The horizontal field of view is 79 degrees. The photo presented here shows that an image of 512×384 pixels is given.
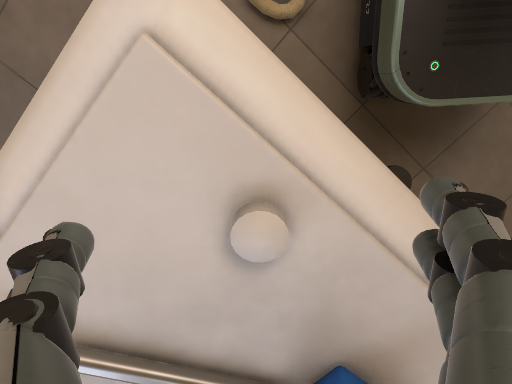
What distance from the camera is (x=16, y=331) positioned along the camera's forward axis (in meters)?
0.068

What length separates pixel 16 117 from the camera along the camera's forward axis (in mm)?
919

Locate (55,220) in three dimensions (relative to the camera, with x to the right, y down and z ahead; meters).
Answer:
(-0.157, 0.022, 0.242)

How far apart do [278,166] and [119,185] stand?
0.393 ft

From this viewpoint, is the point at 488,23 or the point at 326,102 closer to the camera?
the point at 488,23

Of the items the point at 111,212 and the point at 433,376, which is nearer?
the point at 111,212

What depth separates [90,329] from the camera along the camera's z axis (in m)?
0.283

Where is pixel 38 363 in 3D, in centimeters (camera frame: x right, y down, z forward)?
(-4.3, 3.4, 6.1)

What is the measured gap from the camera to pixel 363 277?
0.875 ft

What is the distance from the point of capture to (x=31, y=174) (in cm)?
23.7

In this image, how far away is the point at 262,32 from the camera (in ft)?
2.780

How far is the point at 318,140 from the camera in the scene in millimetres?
236

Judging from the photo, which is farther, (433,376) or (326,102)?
(326,102)

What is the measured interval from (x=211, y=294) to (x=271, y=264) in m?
0.060

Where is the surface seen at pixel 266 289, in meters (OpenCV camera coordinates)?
(0.009, 0.085, 0.270)

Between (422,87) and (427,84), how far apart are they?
0.011m

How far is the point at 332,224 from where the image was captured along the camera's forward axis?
24.7cm

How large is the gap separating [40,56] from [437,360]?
3.603 ft

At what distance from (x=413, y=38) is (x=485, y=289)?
71.7 centimetres

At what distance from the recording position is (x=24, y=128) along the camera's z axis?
0.235 metres

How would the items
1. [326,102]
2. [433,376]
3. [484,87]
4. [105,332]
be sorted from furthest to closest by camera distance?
[326,102] > [484,87] > [433,376] > [105,332]

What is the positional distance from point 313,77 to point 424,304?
750mm

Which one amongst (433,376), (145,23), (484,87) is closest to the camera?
(145,23)
